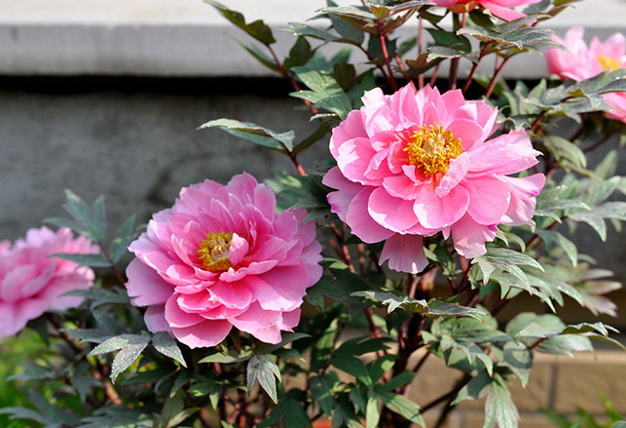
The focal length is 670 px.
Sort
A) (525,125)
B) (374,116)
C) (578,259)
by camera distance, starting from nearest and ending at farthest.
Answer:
(374,116) → (525,125) → (578,259)

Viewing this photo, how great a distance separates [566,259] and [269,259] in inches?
20.3

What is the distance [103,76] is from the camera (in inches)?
46.1

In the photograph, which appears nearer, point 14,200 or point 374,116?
point 374,116

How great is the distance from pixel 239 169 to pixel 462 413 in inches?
26.6

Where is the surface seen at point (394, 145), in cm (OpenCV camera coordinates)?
(7, -6, 61)

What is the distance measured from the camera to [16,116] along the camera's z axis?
120cm

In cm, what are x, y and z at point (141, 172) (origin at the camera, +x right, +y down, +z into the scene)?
(-32, -8, 123)

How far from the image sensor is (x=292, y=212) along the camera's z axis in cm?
70

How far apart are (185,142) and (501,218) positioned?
0.73 m

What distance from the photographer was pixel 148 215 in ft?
4.13

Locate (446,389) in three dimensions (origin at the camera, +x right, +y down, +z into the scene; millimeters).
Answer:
(268, 353, 1357)

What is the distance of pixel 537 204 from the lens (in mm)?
735

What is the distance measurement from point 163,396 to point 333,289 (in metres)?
0.28

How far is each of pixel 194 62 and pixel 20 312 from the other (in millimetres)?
498

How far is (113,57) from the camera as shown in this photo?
1.14 m

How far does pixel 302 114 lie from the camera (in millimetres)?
1179

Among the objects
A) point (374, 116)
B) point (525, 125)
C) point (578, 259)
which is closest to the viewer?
point (374, 116)

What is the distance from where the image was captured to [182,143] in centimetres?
121

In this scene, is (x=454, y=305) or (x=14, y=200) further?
(x=14, y=200)

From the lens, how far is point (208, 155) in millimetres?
1213

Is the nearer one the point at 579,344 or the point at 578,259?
the point at 579,344

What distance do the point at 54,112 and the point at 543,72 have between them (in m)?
0.86
